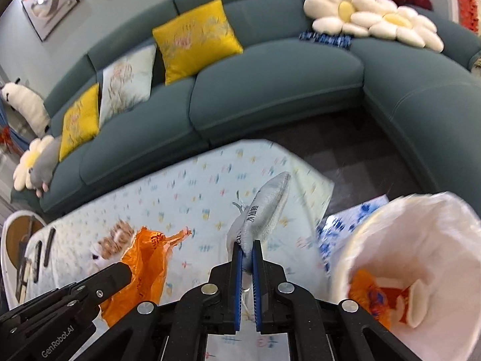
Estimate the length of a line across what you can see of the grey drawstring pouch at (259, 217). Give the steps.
Real span ≈ 2.2 cm
Endpoints: (245, 209), (275, 226)
Span in the image = √((275 − 245)² + (226 − 209)²) = 34 px
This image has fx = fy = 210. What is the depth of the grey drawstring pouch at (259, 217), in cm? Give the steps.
Depth = focal length × real span ÷ span in the image = 210 × 2.2 ÷ 34 = 13.6 cm
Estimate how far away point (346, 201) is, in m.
0.73
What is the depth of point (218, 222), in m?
0.31
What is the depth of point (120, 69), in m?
0.82
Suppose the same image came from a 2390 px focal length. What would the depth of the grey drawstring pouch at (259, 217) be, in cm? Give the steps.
Depth = focal length × real span ÷ span in the image = 2390 × 2.2 ÷ 34 = 154.6 cm
